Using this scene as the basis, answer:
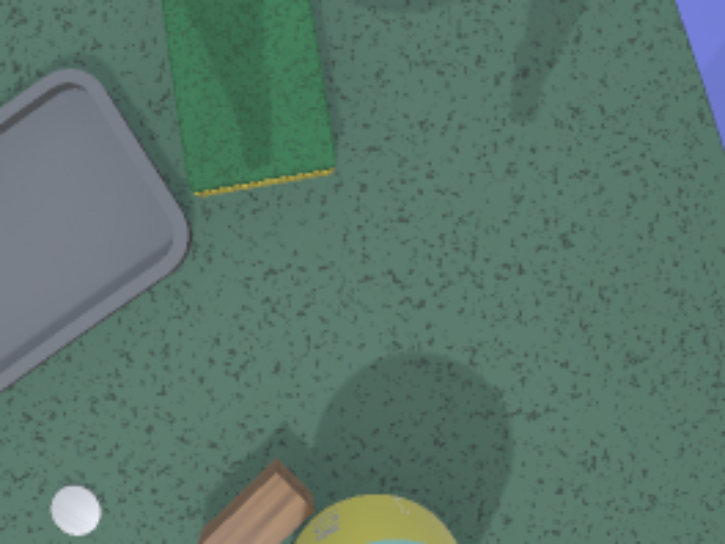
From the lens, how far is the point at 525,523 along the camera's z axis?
0.37m

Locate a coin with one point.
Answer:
(75, 509)

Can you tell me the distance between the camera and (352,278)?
36.5 cm

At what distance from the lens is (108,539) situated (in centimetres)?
35.6

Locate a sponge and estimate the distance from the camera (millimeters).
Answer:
[245, 75], 336 millimeters

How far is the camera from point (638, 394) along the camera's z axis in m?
0.38

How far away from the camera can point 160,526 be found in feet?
1.18

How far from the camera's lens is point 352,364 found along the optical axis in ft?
1.20

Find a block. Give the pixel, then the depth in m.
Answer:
[256,523], 0.333 m

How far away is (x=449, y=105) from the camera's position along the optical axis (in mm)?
368
